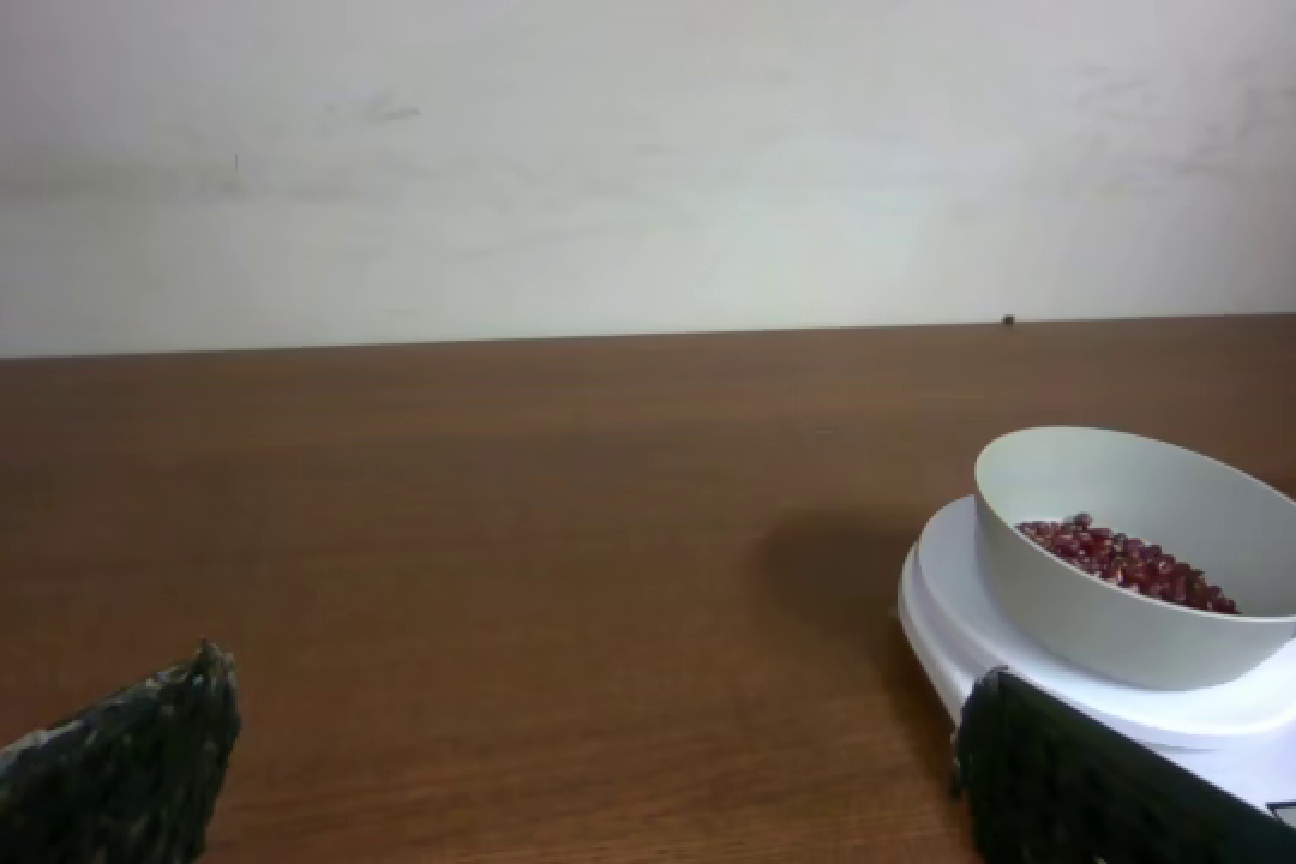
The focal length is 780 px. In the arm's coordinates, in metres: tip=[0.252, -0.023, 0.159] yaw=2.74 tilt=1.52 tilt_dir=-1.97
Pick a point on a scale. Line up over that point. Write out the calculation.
Scale: pixel (1268, 733)
Going straight down, the gripper lands: below the picture
Error right in the picture: about 0.233 m
Error up in the picture: about 0.120 m
Picture right, in the arm's axes = (cos(yaw), sin(yaw)) = (cos(2.74), sin(2.74)) = (-0.920, 0.391)
Picture up, in the arm's axes = (-sin(yaw), cos(yaw)) = (-0.391, -0.920)
Move = error right * picture right + error up * picture up = 0.233 * (-0.920, 0.391) + 0.120 * (-0.391, -0.920) = (-0.261, -0.019) m
Goal = tip + move = (0.252, -0.023) + (-0.261, -0.019) = (-0.009, -0.042) m
Length of the move = sqrt((-0.261)^2 + (-0.019)^2) = 0.262 m
Already lined up (within 0.02 m)? 0.262 >= 0.02, so no
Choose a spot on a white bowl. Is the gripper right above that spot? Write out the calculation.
White bowl: pixel (1150, 488)
Going straight down, the gripper lands: below the picture
Error right in the picture: about 0.234 m
Error up in the picture: about 0.214 m
Picture right, in the arm's axes = (cos(yaw), sin(yaw)) = (cos(2.74), sin(2.74)) = (-0.920, 0.391)
Picture up, in the arm's axes = (-sin(yaw), cos(yaw)) = (-0.391, -0.920)
Move = error right * picture right + error up * picture up = 0.234 * (-0.920, 0.391) + 0.214 * (-0.391, -0.920) = (-0.299, -0.105) m
Goal = tip + move = (0.252, -0.023) + (-0.299, -0.105) = (-0.047, -0.128) m
Length of the move = sqrt((-0.299)^2 + (-0.105)^2) = 0.317 m
Lined up (within 0.02 m)? 0.317 >= 0.02, so no
